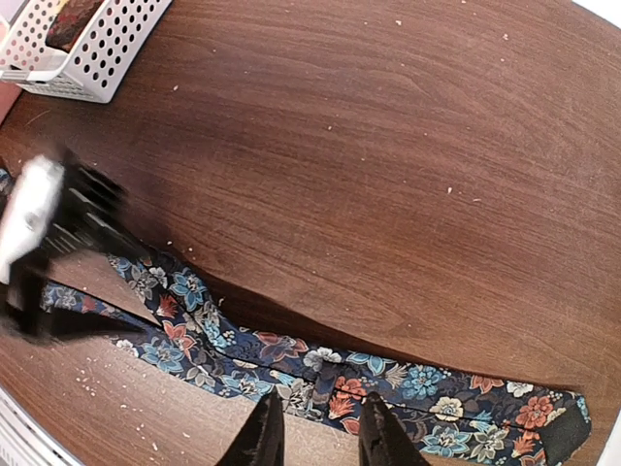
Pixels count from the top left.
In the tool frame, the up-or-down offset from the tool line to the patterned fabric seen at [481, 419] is 13.2 cm down.
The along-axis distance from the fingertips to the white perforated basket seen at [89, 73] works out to 21.8 cm.
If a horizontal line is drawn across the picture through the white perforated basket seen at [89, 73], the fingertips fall below it.
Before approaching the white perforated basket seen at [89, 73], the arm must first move 22.0 cm to the left and 13.0 cm up.
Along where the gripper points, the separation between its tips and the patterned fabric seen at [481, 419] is 6.8 cm.
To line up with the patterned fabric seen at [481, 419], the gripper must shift right.
